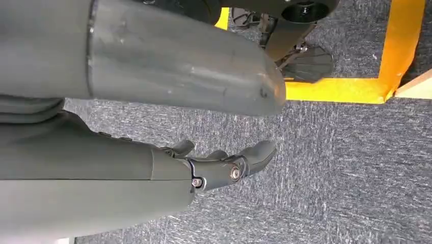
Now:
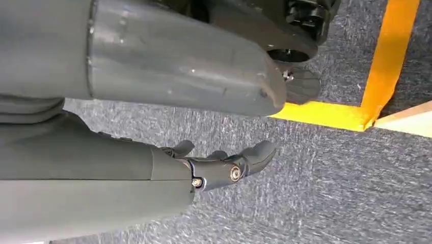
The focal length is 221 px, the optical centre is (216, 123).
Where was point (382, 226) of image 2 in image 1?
[414, 201]
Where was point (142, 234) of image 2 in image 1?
[163, 232]
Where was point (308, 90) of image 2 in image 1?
[321, 67]
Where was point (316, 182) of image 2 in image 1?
[337, 161]
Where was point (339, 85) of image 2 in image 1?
[353, 58]
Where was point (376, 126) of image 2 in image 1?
[397, 96]
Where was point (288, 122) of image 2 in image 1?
[302, 102]
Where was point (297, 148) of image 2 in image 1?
[314, 128]
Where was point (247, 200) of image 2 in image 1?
[267, 187]
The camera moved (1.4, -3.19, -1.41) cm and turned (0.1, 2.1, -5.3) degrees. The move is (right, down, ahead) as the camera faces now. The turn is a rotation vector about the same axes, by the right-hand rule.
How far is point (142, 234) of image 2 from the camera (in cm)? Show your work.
Same point in image 1: (163, 232)
Lens distortion: small
Corrected for the turn = (163, 232) rotated by (-0.1, -2.1, 5.3) degrees = (144, 228)
Parallax in y = 228 − 234 = -6 px, too small to triangulate
Depth ≈ 82.1 cm
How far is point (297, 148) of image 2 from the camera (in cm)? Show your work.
Same point in image 1: (314, 128)
Lens distortion: small
Corrected for the turn = (314, 128) rotated by (-0.1, -2.1, 5.3) degrees = (304, 137)
Parallax in y = 137 − 148 = -11 px
Pixels from centre = 137 − 123 = 14 px
Depth = (focal length × move down − pixels from centre × move ahead) ÷ parallax = (221 × (-3.19) − 14 × (-1.41)) ÷ (-11) = (-704.99 − (-19.74)) ÷ (-11) = -685.25 ÷ (-11) = 62.3 cm
